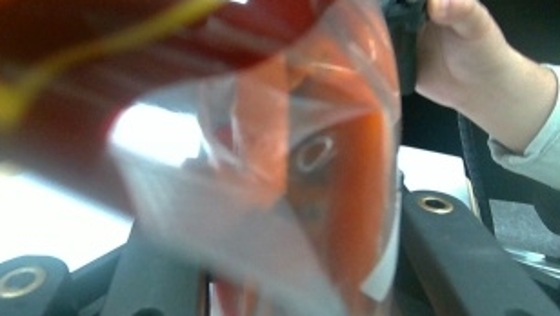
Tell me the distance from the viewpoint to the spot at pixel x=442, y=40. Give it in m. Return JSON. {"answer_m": 0.310}
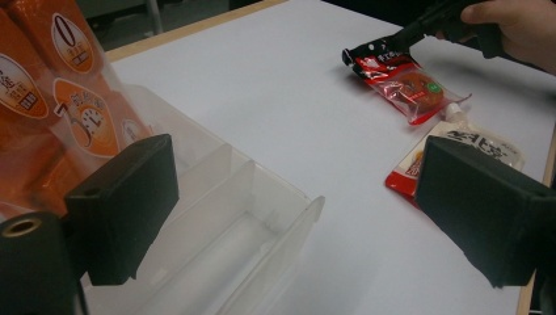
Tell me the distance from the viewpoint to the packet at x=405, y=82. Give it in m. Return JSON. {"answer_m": 0.379}
